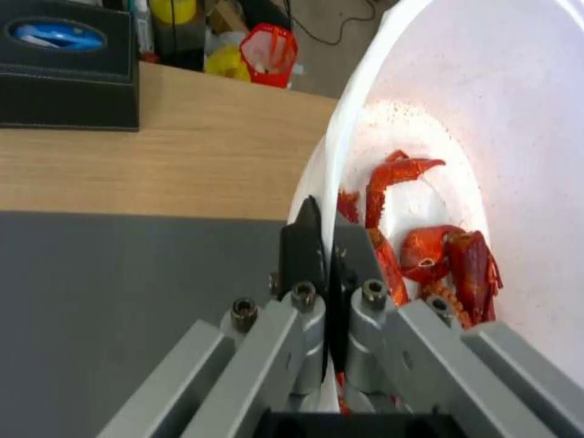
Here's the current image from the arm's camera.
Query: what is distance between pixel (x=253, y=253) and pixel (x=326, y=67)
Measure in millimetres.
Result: roughly 1770 millimeters
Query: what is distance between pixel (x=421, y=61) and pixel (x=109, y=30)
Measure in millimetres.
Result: roughly 502 millimeters
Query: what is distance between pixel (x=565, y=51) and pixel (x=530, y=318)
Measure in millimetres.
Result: roughly 135 millimeters
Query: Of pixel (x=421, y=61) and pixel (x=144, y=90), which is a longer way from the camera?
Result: pixel (x=144, y=90)
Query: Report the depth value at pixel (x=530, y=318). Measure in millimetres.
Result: roughly 211 millimeters
